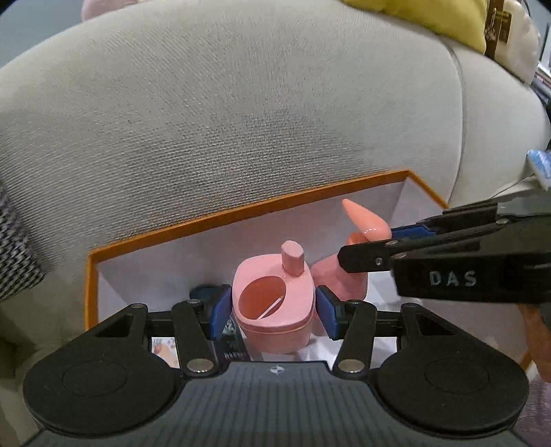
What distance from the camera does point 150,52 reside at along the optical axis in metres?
0.126

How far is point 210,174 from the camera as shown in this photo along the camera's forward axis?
0.597 feet

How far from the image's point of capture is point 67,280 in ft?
0.546

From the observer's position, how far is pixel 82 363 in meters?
0.049

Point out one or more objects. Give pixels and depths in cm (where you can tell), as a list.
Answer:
- pink cup (274,309)
- dark tube (231,335): 19.2 cm
- orange box (241,211): 18.1 cm

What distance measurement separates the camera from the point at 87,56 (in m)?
0.108

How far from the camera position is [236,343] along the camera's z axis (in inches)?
7.47

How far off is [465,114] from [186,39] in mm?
358

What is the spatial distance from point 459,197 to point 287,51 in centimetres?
35.6

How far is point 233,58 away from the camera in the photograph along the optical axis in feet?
0.493

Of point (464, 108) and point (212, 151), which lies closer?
point (212, 151)

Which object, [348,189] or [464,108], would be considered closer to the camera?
[348,189]

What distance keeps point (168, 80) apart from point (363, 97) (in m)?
0.164

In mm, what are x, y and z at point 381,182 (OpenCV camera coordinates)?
(96, -44, 216)

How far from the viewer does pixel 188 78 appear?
14.5 cm

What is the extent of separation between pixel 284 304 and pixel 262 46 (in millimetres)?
176

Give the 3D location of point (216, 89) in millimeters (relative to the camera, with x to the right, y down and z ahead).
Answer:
(-42, -98, 156)

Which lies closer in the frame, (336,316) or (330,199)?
(336,316)
